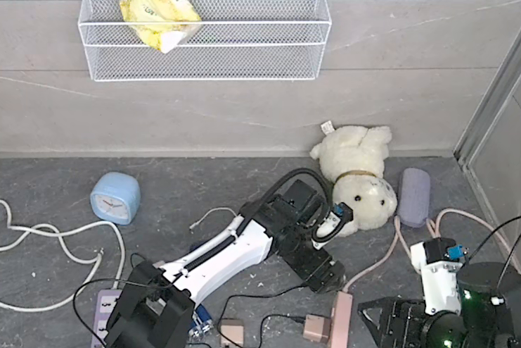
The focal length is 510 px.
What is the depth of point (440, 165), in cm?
122.7
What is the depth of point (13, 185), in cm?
117.9
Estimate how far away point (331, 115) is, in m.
1.190
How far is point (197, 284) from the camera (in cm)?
65.4
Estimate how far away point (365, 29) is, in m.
1.016
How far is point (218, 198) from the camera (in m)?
1.154
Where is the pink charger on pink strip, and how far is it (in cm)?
(313, 331), 92.6 cm
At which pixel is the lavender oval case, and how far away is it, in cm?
(415, 181), 115.0 cm
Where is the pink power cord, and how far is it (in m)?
(455, 210), 1.105 m
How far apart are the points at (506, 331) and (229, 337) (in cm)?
49.2
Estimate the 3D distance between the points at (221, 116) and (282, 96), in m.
0.143
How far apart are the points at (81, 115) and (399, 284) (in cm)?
77.3
